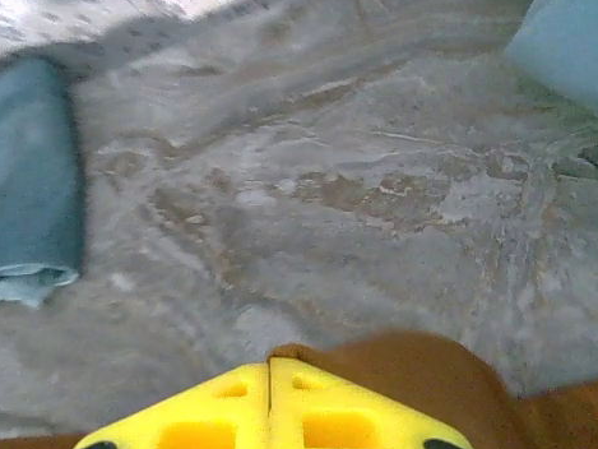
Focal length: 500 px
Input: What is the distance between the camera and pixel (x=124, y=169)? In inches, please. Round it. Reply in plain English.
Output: From the lens, pixel (x=124, y=169) is about 20 in away.
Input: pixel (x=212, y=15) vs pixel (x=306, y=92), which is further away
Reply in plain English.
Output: Between pixel (x=212, y=15) and pixel (x=306, y=92), the one lying at greater depth is pixel (x=212, y=15).
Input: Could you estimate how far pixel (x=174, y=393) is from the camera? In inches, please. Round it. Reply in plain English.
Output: The photo places pixel (x=174, y=393) at a depth of 16 in.
